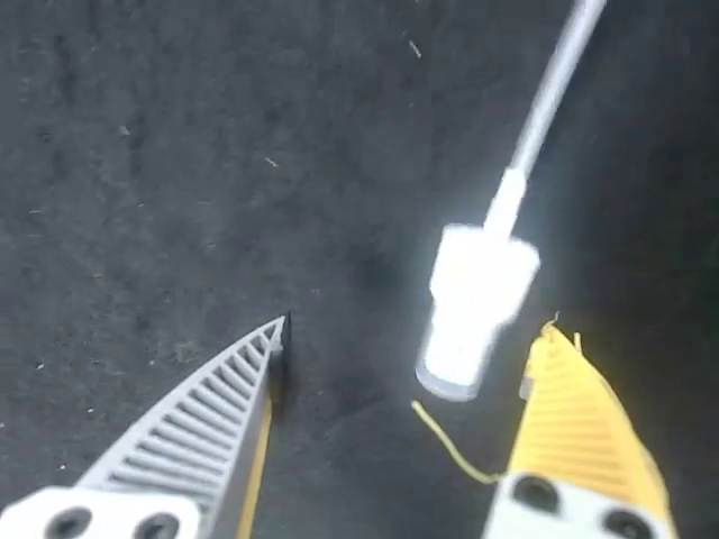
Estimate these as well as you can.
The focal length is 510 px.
Query: Which one is more distant from the lens: the surface at <105, 247> or the surface at <431, 40>? Tell me briefly.
Result: Looks like the surface at <105, 247>.
Query: Which one is more distant from the lens: the surface at <478, 241> or the surface at <175, 311>? Tell me briefly.
Result: Looks like the surface at <175, 311>.
Query: Estimate the camera's range to the surface at <453, 350>. Tell me briefly.
Result: Maybe 5.5 inches.
Query: How far is the surface at <375, 335> from me, looking through this camera? Answer in a sentence.
Result: It's roughly 5.8 inches from the lens.
Query: Report the point-to-point distance between the surface at <175, 311> and the surface at <375, 335>. Tell me briefly.
Result: About 2.5 inches apart.
Query: The surface at <130, 175> is how far from the camera? Tell me briefly.
Result: 6.0 inches, roughly.
